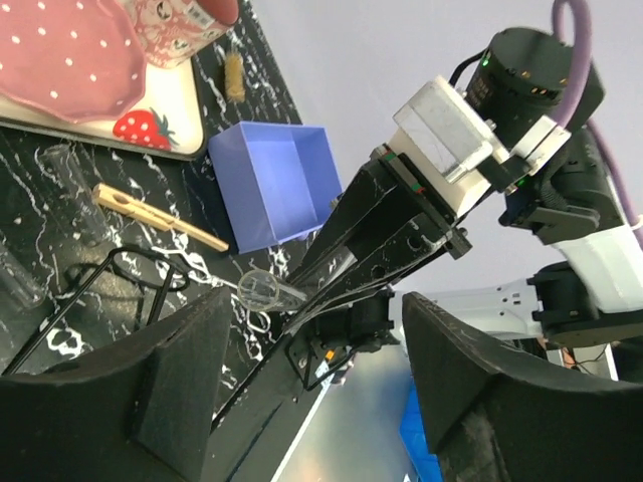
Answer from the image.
**Question:** Which side would I find the plate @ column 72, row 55 on relative to my fingers, left or right?
**Answer:** left

**Question:** What advance is still needed to bring the fingertips level with the plate (centimeters)?
**Answer:** 32.5

